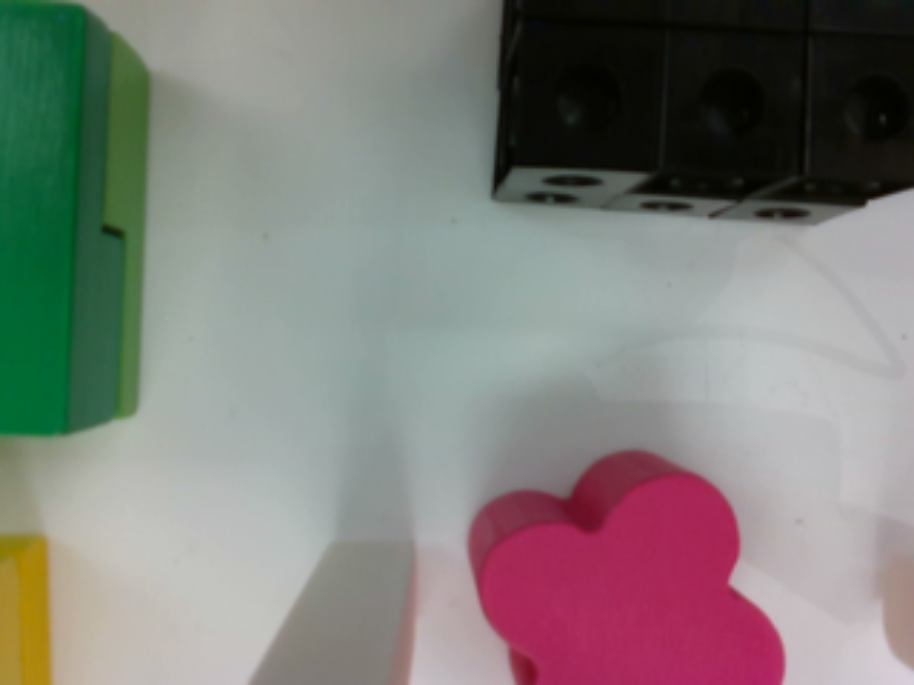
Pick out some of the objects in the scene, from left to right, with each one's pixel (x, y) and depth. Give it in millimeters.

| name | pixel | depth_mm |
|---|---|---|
| yellow block | [24, 586] | 144 |
| green block | [61, 272] | 122 |
| green block | [129, 78] | 140 |
| black cube block | [581, 121] | 119 |
| pink flower-shaped block | [621, 580] | 130 |
| black cube block | [735, 101] | 119 |
| black cube block | [861, 112] | 120 |

